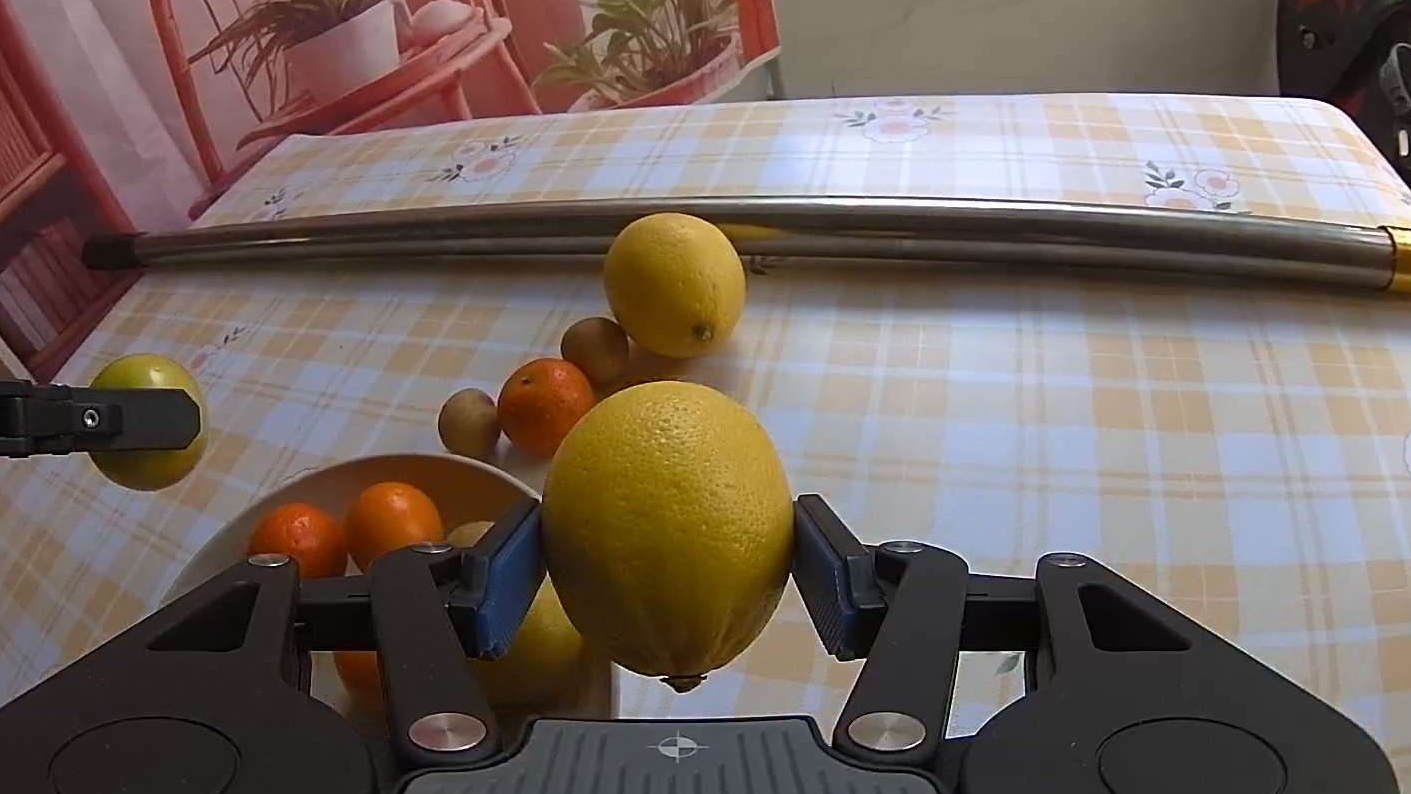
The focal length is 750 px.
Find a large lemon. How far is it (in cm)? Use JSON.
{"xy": [666, 498], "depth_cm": 11.4}
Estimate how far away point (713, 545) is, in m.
0.112
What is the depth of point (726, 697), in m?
0.203
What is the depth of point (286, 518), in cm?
24.0
